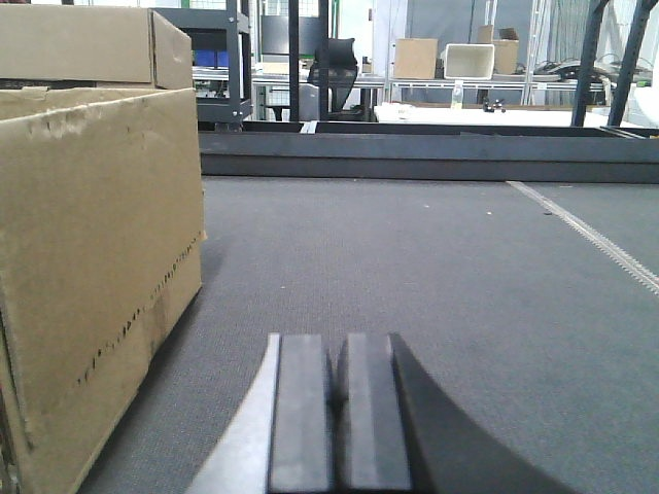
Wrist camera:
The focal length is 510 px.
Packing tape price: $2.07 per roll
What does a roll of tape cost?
A roll of packing tape costs $2.07.
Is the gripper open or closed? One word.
Closed
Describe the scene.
A dark, flat surface stretches away from the camera, with a large piece of tan cardboard along the left side and a pale strip on the right. Dark gripper fingers reach in from the bottom edge. In the background are a black office chair, shelving and tables holding boxes and other items.
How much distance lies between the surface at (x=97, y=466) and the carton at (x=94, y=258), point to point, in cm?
Approx. 13 centimeters.
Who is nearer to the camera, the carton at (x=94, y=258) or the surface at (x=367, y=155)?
The carton at (x=94, y=258).
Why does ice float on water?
Ice floats because it is less dense than liquid water.
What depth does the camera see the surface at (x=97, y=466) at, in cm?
Approx. 31 centimeters.
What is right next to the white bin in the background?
A brown cardboard box is next to the white bin.
